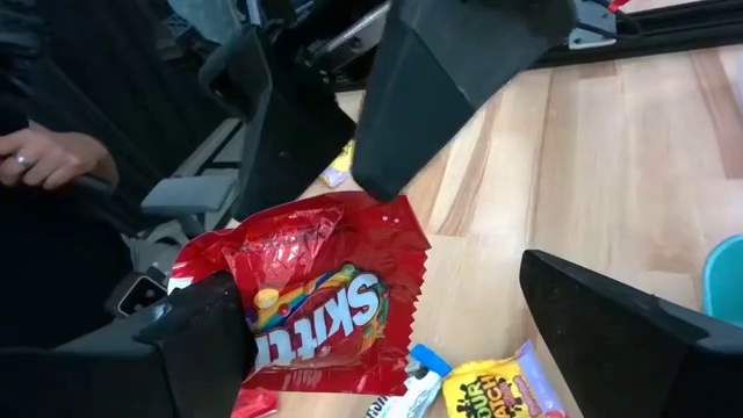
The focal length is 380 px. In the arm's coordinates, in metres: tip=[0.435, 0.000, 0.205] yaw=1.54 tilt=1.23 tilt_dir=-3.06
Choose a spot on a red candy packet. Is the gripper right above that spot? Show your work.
Red candy packet: pixel (323, 256)
Where the gripper would land: (406, 272)
Error right in the image ≈ -0.017 m
Error up in the image ≈ -0.007 m, ignoring height (the point only appears above the landing spot because of the viewpoint)
Image right, in the arm's axes = (cos(yaw), sin(yaw)) = (cos(1.54), sin(1.54)) = (0.031, 1.000)
Image up, in the arm's axes = (-sin(yaw), cos(yaw)) = (-1.000, 0.031)
Move = error right × image right + error up × image up = -0.017 × (0.031, 1.000) + (-0.007) × (-1.000, 0.031) = (0.006, -0.017) m
New position = tip + move = (0.435, 0.000) + (0.006, -0.017) = (0.441, -0.017) m
Length of the move = √(0.006² + (-0.017)²) = 0.018 m
Lined up (within 0.02 m)? 0.018 < 0.02, so yes
